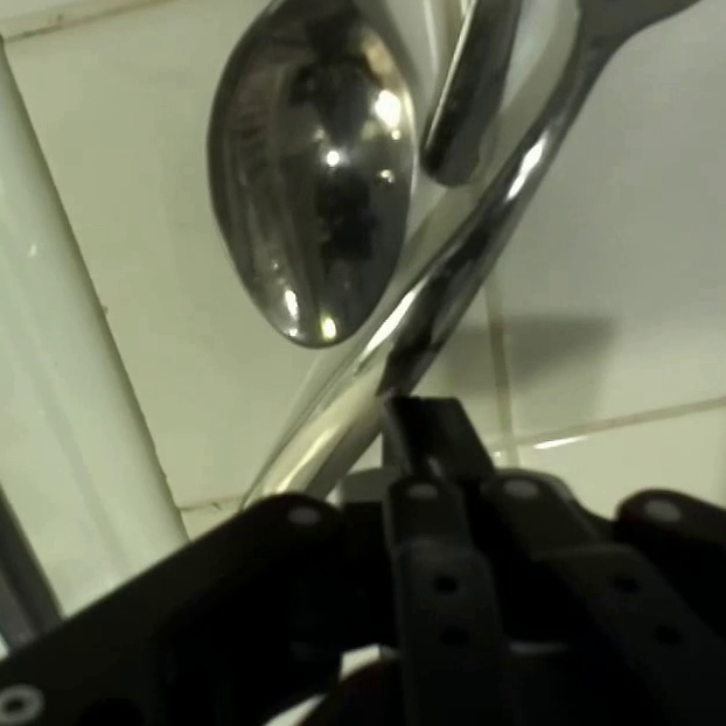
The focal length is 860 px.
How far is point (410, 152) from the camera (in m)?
0.147
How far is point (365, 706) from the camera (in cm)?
8.8
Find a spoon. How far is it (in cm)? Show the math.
Pixel: (308, 126)
Opposite edges: (208, 135), (413, 135)
Size in the image = 413 − 208 = 205 px
Physical size ≈ 3.5 cm
Depth = focal length × physical size ÷ size in the image = 860 × 3.5 ÷ 205 = 14.7 cm
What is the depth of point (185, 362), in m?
0.187
